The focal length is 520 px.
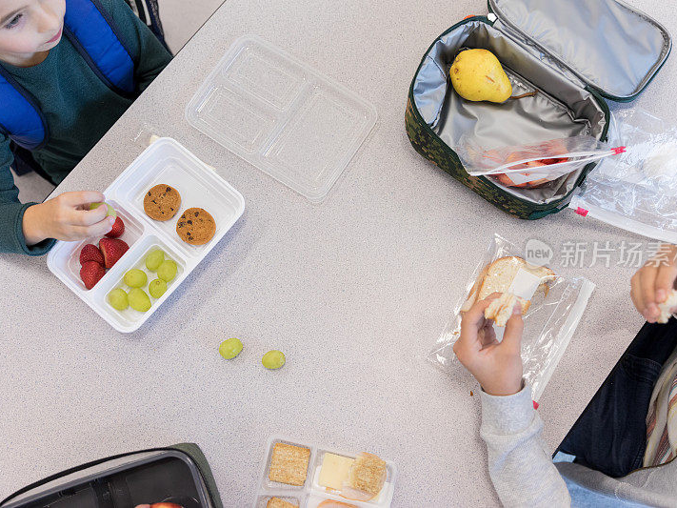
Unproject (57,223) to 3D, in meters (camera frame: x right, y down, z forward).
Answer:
(-0.42, -0.05, 0.80)

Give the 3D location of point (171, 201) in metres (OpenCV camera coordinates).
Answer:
(-0.28, -0.09, 0.90)

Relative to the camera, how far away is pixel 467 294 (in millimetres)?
865

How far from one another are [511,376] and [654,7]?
77 cm

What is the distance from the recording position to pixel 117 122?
3.07ft

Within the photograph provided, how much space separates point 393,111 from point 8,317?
742 millimetres

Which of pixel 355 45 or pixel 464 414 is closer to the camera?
pixel 464 414

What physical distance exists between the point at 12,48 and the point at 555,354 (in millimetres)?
963

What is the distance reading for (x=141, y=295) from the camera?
85 centimetres

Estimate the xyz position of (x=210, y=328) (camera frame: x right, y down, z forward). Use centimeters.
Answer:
(-21, 12, 87)

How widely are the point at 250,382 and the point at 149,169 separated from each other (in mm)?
406

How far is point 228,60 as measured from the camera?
3.17 ft

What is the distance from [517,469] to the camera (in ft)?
2.50

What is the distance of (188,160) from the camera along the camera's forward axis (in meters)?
0.91

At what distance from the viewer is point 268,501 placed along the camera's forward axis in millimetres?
816

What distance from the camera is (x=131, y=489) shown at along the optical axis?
0.74 meters

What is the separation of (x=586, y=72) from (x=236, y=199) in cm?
65

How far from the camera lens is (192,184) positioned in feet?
3.02

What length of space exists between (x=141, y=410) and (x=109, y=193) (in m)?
0.36
